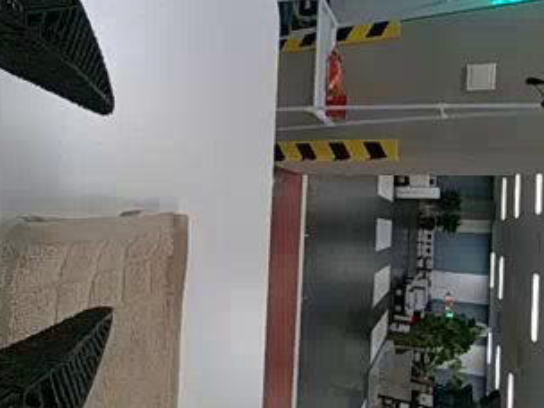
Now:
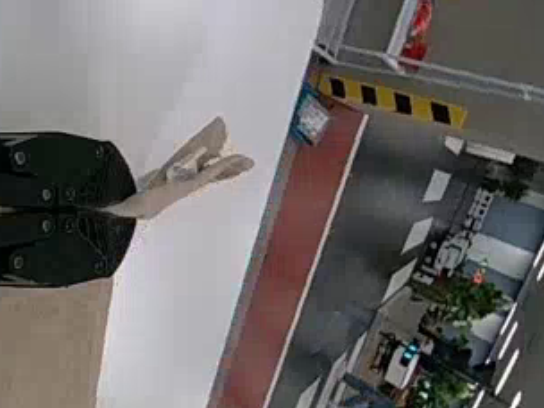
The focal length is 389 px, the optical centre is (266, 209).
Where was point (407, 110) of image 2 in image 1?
[344, 155]
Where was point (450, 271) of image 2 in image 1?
[421, 312]
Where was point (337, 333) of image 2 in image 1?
out of view
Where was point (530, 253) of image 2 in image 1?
[484, 275]
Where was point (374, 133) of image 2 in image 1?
[315, 197]
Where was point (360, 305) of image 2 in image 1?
[351, 373]
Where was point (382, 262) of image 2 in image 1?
[357, 322]
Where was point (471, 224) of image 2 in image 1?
[424, 264]
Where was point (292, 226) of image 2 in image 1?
hidden
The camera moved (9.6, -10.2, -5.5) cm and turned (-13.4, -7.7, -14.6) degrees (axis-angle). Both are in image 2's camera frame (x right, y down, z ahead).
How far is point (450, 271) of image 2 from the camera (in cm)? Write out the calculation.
Match in image 1: (421, 312)
Lens distortion: small
With the camera's turn undone = (421, 312) rotated by (13.4, 7.7, 14.6) degrees = (455, 265)
Parallax in y = 265 − 271 = -6 px, too small to triangulate
Estimated depth ≈ 884.9 cm
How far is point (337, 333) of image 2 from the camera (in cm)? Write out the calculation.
Match in image 1: out of view, so can't triangulate
Estimated depth ≈ 479.3 cm
